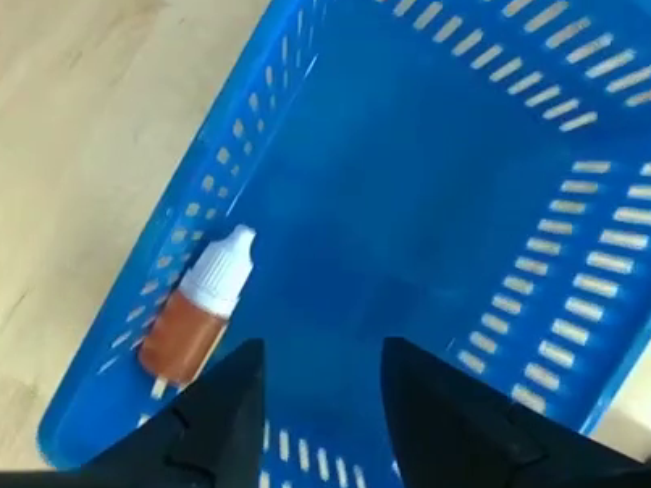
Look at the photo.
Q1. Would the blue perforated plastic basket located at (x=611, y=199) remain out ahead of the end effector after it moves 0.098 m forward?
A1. No

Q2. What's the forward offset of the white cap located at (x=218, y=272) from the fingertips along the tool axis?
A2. The white cap located at (x=218, y=272) lies ahead of the gripper tips, along the gripper axis, by 0.044 m.

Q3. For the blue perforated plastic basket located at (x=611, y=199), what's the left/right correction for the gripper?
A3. For the fingers to line up with the blue perforated plastic basket located at (x=611, y=199), the hand should shift 0.084 m right.

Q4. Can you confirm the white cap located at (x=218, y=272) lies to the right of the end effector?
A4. No

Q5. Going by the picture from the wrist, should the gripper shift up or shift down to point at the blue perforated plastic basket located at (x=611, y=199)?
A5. To face the blue perforated plastic basket located at (x=611, y=199) head-on, the arm should shift in its camera frame up.

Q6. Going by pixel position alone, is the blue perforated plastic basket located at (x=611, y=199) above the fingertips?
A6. Yes.

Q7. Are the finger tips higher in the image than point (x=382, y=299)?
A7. No.

